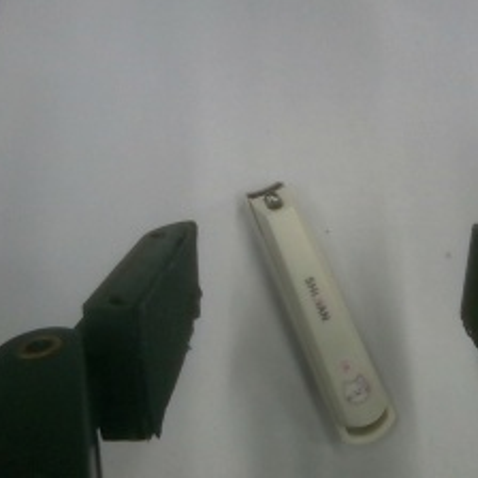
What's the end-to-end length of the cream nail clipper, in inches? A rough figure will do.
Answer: about 3 inches
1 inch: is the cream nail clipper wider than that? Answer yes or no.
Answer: no
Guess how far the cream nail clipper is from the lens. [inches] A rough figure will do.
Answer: about 5 inches
